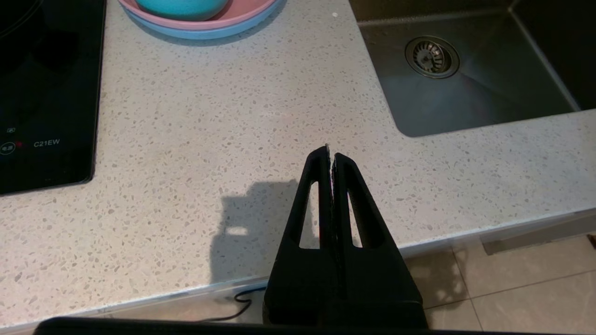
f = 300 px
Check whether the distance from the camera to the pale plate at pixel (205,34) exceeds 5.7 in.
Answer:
Yes
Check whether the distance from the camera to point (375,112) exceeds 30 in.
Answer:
No
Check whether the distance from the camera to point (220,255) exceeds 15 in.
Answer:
No
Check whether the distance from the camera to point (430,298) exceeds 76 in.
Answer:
No
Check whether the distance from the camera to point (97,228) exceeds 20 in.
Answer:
No
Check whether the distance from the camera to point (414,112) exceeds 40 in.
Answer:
No
